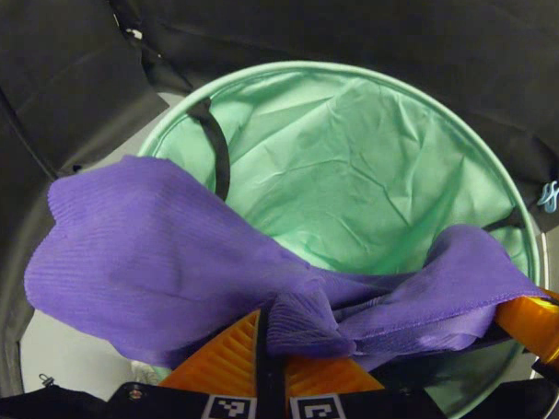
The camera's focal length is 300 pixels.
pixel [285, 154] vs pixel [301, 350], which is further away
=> pixel [285, 154]
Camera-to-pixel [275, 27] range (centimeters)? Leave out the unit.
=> 53.2
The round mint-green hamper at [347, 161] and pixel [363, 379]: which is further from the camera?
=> round mint-green hamper at [347, 161]
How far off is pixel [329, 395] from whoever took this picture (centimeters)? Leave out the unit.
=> 7.7
